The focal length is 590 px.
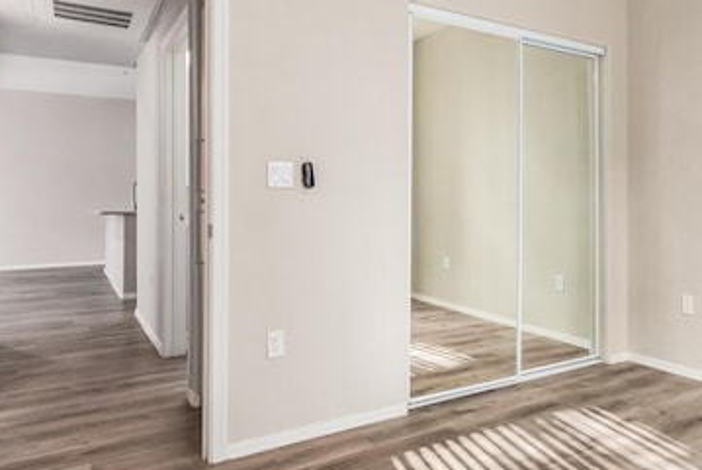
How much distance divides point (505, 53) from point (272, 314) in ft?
6.94

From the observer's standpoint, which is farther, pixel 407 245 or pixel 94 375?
pixel 94 375

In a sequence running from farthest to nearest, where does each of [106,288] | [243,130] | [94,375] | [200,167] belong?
[106,288], [94,375], [200,167], [243,130]

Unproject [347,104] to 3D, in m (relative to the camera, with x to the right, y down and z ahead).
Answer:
(-0.01, -0.64, 2.92)

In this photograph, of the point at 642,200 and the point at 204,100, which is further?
the point at 642,200

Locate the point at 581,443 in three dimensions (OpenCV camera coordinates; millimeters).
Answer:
(1074, 966, 2677)

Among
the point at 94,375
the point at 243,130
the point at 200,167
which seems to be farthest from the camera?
the point at 94,375

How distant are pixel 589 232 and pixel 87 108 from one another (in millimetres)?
8387

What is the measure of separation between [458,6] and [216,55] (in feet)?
4.51

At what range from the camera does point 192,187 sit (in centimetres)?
368

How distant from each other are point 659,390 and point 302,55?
2735 mm

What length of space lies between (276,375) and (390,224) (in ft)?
2.96

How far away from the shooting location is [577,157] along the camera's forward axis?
12.6 ft

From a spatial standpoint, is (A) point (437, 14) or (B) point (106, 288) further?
(B) point (106, 288)

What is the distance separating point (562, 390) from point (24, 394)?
3.10 meters

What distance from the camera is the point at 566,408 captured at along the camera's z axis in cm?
312

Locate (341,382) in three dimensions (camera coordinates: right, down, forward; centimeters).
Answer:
(-3, 72, 301)

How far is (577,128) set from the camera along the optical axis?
382 cm

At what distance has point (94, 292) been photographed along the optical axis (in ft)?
24.3

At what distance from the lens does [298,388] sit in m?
2.91

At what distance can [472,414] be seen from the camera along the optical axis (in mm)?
3131

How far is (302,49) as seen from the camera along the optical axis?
2796 mm

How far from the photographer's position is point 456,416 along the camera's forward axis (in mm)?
3115
